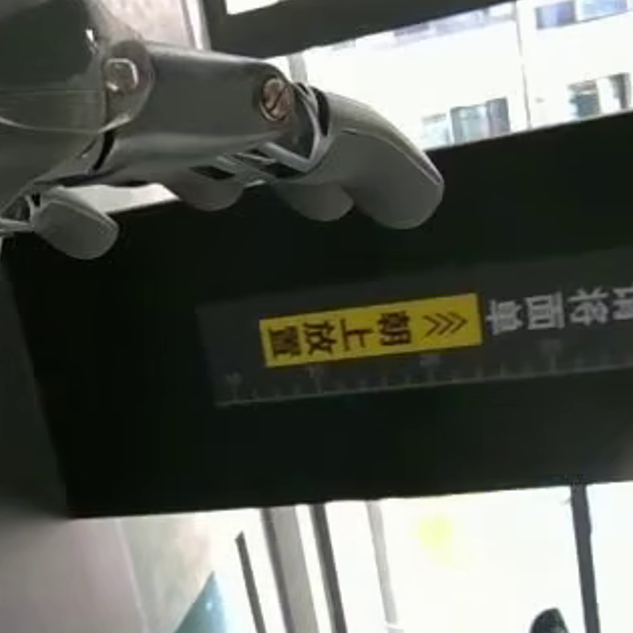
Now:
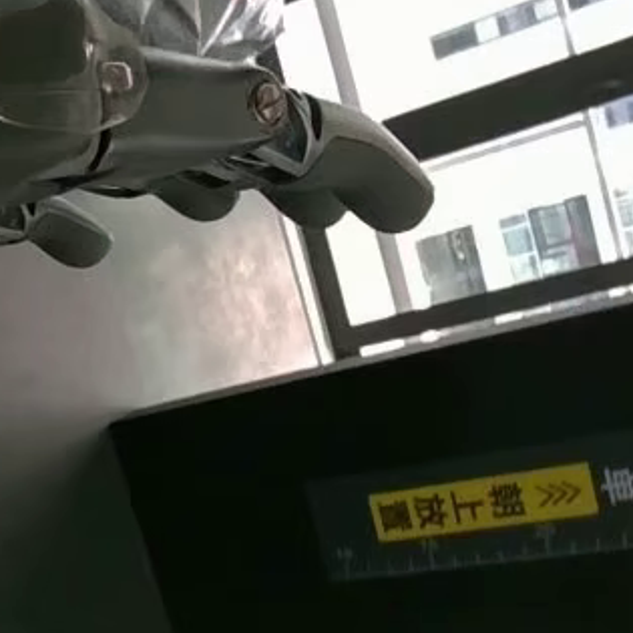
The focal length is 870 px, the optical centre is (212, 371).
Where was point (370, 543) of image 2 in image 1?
[259, 368]
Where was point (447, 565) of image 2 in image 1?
[332, 392]
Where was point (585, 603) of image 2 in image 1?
[460, 432]
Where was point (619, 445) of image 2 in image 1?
[508, 277]
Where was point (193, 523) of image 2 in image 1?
[83, 344]
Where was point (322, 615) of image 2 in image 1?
[207, 440]
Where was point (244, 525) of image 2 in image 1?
[134, 347]
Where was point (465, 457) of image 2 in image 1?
[358, 283]
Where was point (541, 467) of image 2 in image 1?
[431, 296]
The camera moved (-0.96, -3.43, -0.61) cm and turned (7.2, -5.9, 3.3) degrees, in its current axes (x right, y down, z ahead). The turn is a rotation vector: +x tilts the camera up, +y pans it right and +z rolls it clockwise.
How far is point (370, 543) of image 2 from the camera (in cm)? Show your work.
Match in image 1: (259, 368)
Lens distortion: small
With the camera's turn undone = (259, 368) rotated by (-7.2, 5.9, -3.3) degrees = (353, 473)
Disparity in y = 473 - 543 = -70 px
Pixels from centre = 473 - 371 = 102 px
Depth = (focal length * move down - pixels from centre * move ahead) / disparity = (870 * (-3.43) - 102 * (-0.61)) / (-70) = (-2984.1 - (-62.22)) / (-70) = -2921.88 / (-70) = 41.7 cm
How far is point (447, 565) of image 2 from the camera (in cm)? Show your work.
Match in image 1: (332, 392)
Lens distortion: small
With the camera's turn undone = (332, 392) rotated by (-7.2, 5.9, -3.3) degrees = (431, 494)
Disparity in y = 494 - 565 = -71 px
Pixels from centre = 494 - 371 = 123 px
Depth = (focal length * move down - pixels from centre * move ahead) / disparity = (870 * (-3.43) - 123 * (-0.61)) / (-71) = (-2984.1 - (-75.03)) / (-71) = -2909.07 / (-71) = 41.0 cm
